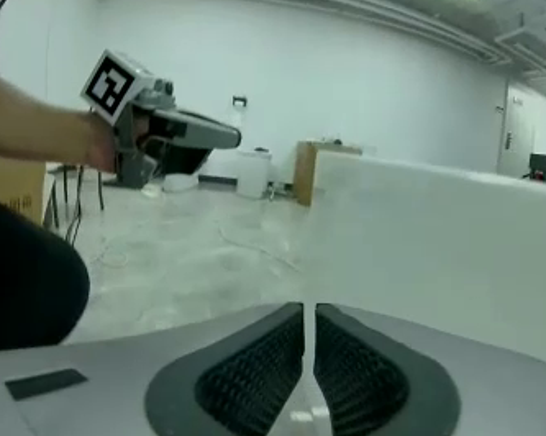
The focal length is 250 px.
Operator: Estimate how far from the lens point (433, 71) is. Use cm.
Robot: 282.4
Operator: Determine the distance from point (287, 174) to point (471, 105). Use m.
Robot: 3.205
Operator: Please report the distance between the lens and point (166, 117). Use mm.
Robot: 264
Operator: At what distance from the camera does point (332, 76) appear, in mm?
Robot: 2904
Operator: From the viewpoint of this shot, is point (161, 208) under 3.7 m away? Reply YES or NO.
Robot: YES.
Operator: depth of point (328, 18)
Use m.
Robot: 2.675
